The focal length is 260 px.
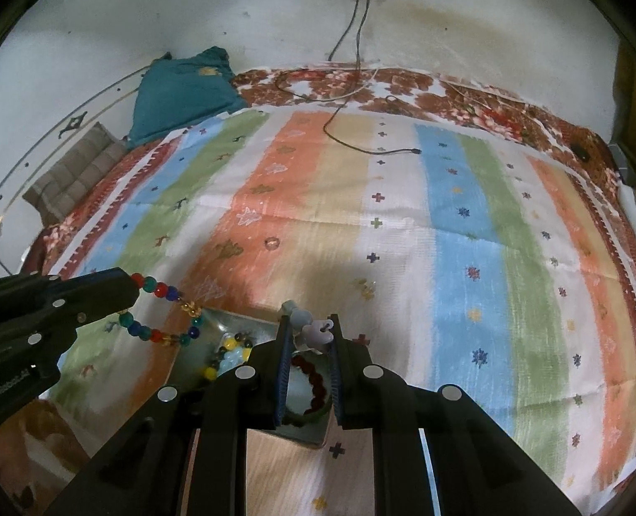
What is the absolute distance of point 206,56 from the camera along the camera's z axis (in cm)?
74.8

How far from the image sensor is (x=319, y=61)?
2.508ft

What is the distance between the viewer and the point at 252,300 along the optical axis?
285mm

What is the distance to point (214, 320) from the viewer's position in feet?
0.753

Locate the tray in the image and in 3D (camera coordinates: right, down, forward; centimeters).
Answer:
(231,320), at (-7.9, 5.7, 21.9)

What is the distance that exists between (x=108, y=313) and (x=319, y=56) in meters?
1.036

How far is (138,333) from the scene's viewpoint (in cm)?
9.7

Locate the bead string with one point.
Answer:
(165, 320)

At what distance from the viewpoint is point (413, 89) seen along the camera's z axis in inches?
25.56

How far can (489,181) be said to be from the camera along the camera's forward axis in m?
0.406

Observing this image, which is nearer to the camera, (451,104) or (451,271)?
(451,271)

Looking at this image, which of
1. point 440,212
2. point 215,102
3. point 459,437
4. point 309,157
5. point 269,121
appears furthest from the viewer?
point 215,102

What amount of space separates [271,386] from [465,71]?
3.470 feet

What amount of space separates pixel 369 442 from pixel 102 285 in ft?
0.770

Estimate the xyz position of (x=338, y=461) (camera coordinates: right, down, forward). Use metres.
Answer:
(0.020, 0.181, 0.174)

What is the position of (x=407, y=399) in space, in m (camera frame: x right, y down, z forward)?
(0.027, 0.042, 0.064)

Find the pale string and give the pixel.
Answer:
[314,329]

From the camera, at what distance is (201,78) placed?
2.168 feet

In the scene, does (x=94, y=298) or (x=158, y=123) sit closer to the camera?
(x=94, y=298)

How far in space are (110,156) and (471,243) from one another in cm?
93.6
